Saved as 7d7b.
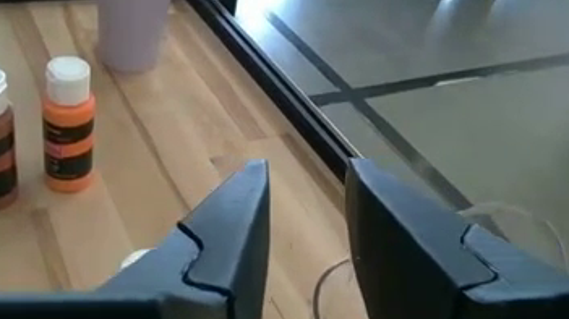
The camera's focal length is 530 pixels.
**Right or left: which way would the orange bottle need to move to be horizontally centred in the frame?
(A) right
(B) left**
A

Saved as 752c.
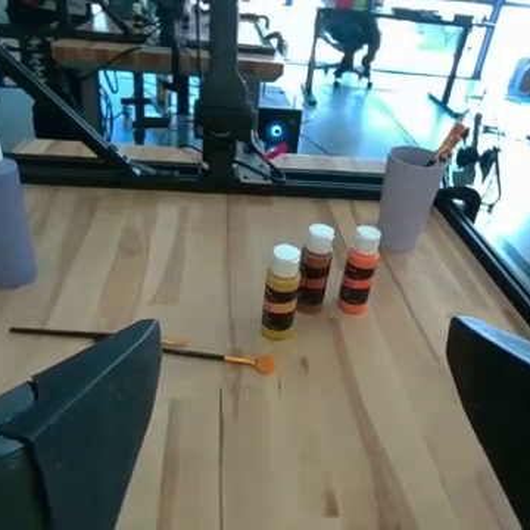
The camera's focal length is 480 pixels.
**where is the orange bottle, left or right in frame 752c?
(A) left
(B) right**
B

